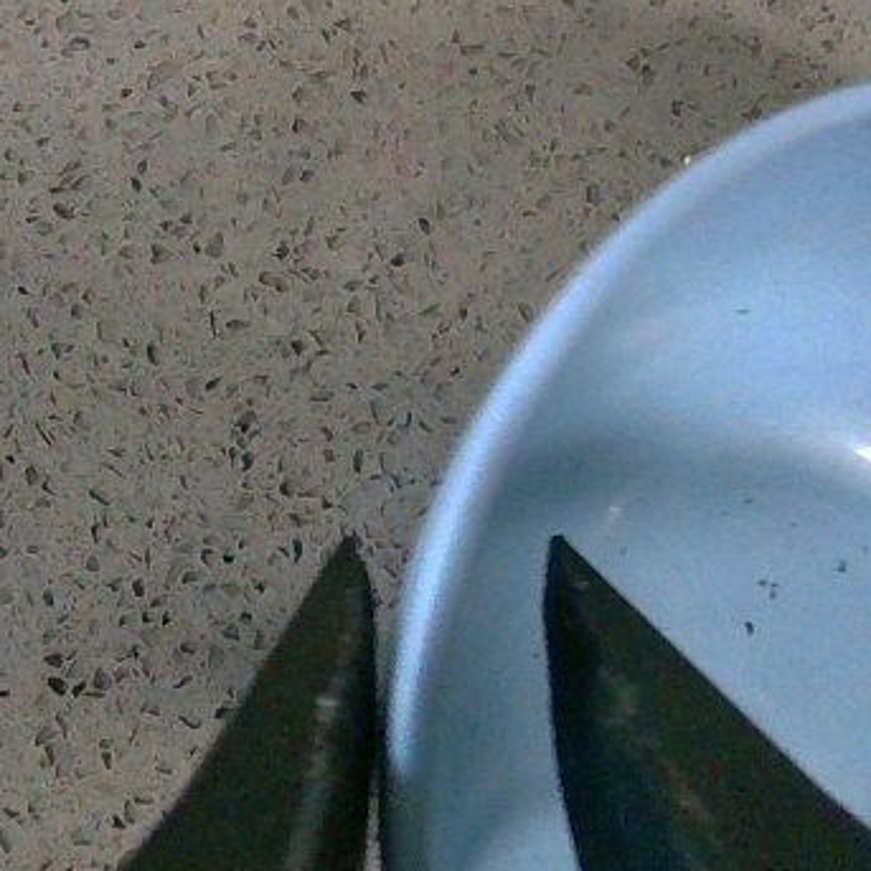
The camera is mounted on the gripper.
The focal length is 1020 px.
How far are the tips of the gripper jaws from the blue bowl at <834, 407>?
Approximately 6.7 cm.
